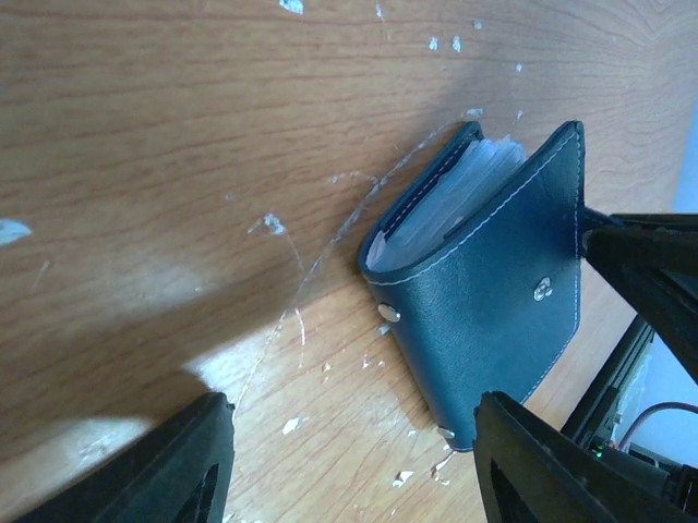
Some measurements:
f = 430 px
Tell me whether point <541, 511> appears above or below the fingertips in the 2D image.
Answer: Below
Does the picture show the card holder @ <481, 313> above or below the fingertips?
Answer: Above
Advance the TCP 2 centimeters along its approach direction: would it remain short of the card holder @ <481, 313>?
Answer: Yes
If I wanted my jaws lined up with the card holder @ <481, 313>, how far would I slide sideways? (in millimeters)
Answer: Right 39 millimeters
